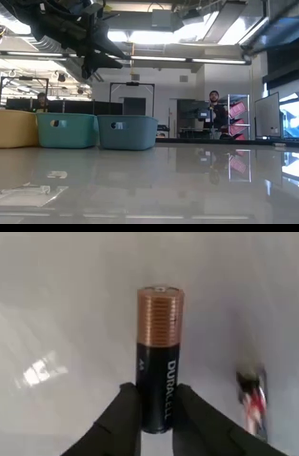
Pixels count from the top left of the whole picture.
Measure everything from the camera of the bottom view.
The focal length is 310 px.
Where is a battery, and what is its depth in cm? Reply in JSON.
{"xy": [160, 356], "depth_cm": 9.3}
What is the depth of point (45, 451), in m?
0.18
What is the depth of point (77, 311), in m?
0.14
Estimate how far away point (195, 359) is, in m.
0.13
